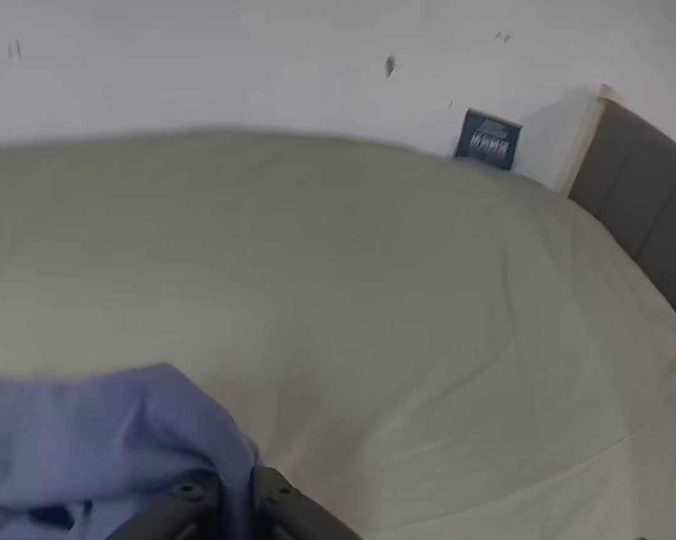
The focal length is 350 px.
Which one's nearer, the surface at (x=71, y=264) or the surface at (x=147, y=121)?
The surface at (x=71, y=264)
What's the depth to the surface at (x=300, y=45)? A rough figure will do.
720 mm
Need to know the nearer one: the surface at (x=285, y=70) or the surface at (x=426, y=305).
The surface at (x=426, y=305)
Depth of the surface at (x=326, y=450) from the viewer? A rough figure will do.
249 mm
